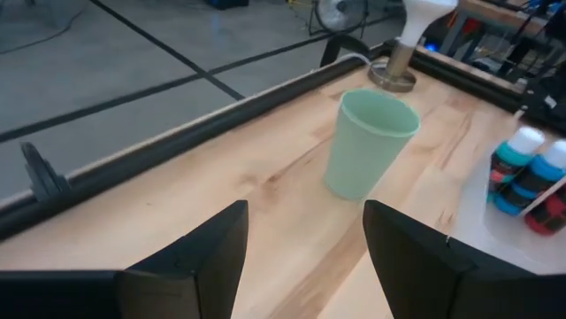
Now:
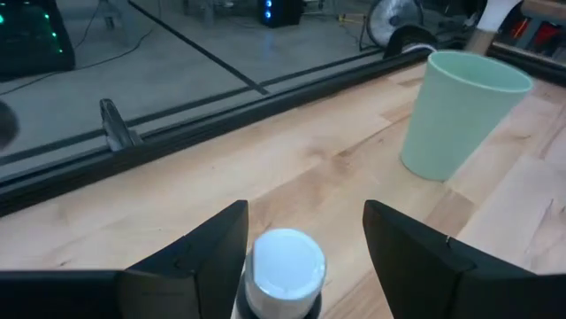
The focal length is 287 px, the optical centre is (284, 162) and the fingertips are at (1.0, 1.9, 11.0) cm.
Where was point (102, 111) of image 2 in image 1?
[23, 154]
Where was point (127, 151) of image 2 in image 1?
[55, 199]
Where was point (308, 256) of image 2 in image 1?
out of view
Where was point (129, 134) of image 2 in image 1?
[55, 180]
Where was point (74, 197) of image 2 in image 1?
[3, 250]
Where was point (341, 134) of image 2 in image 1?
[273, 157]
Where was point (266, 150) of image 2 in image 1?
[200, 180]
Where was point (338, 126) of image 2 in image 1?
[270, 148]
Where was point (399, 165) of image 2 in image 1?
[322, 186]
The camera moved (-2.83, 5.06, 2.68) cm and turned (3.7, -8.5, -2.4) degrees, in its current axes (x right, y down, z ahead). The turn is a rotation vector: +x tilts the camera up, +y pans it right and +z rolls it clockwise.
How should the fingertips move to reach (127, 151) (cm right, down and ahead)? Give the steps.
Same point in image 1: (55, 199)
Lens distortion: small
Without the rotation = (55, 199) rotated by (-3.7, 8.5, 2.4) degrees = (115, 206)
Parallax in y = 206 - 151 = 55 px
Pixels from centre = 206 - 162 = 44 px
Depth = (focal length × move down - pixels from centre × move ahead) / parallax = (287 × 5.06 - 44 × 2.68) / 55 = (1452.22 - 117.92) / 55 = 1334.3 / 55 = 24.3 cm
Right of the camera ≈ -13.5 cm
Down from the camera ≈ -0.9 cm
From the fingertips = (right, down, depth) - fingertips = (-13.5, -0.9, 24.3) - (1.0, 1.9, 11.0) = (-14.5, -2.8, 13.3) cm
Would the fingertips close on that exact spot? no
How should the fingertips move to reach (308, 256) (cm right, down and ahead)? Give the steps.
Same point in image 1: out of view, so can't triangulate
Estimated depth ≈ 9.2 cm
Right of the camera = (x - centre x) × depth / focal length = (308 - 284) × 9.2 / 287 = 0.8 cm
Down from the camera = (y - centre y) × depth / focal length = (256 - 162) × 9.2 / 287 = 3.0 cm
From the fingertips = (right, down, depth) - fingertips = (0.8, 3.0, 9.2) - (1.0, 1.9, 11.0) = (-0.2, 1.1, -1.8) cm
Would the fingertips close on that exact spot? yes
